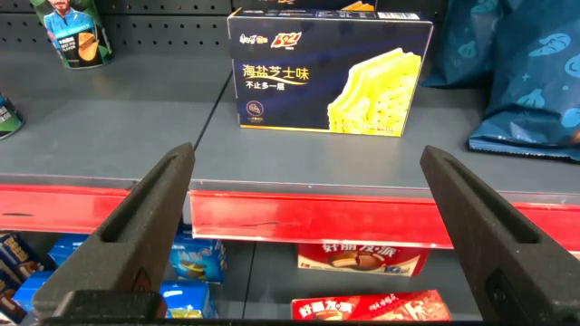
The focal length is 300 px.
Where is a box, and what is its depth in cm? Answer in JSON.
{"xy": [327, 63], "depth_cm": 28.1}
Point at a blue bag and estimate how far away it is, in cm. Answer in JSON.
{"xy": [530, 125], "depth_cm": 27.1}
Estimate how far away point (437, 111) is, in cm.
36.0
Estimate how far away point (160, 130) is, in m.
0.311
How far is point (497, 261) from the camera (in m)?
0.078
